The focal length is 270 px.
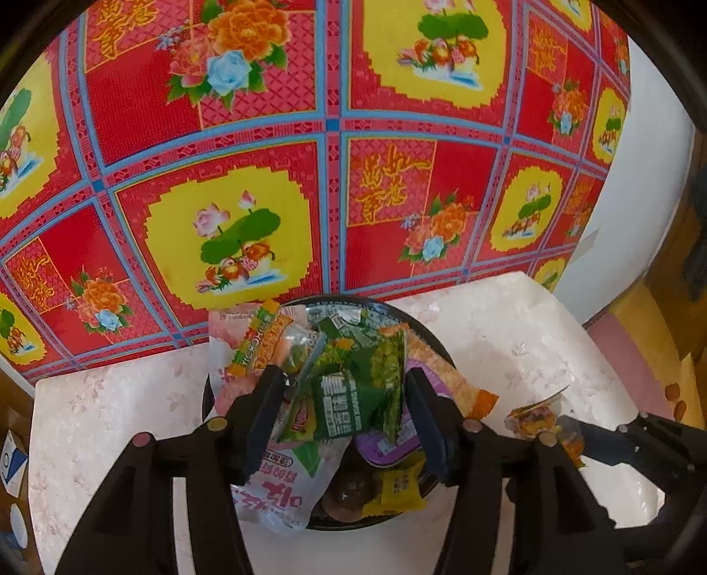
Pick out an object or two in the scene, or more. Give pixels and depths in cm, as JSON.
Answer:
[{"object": "green packet", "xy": [348, 412], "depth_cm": 10.5}, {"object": "dark bowl", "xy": [344, 300], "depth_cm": 22.5}]

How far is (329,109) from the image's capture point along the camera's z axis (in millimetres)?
125

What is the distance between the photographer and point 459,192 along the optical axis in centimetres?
19.3

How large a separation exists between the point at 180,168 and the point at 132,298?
11.1 centimetres

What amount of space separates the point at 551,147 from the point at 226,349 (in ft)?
1.096

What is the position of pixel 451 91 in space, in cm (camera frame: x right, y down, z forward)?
(7.3, -13.9, 12.9)

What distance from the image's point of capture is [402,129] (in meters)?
0.145

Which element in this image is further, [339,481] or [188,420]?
[188,420]

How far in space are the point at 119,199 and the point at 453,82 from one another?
0.225m

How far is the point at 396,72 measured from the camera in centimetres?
11.5

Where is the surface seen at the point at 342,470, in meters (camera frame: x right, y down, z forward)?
(0.000, 0.093, 0.129)

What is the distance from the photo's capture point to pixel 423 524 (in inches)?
4.67

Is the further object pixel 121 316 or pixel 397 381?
pixel 121 316

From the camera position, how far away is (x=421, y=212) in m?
0.199

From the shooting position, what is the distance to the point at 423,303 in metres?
0.244

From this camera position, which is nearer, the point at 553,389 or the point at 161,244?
the point at 161,244

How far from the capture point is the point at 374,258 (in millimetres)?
219

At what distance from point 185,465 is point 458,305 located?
245 millimetres
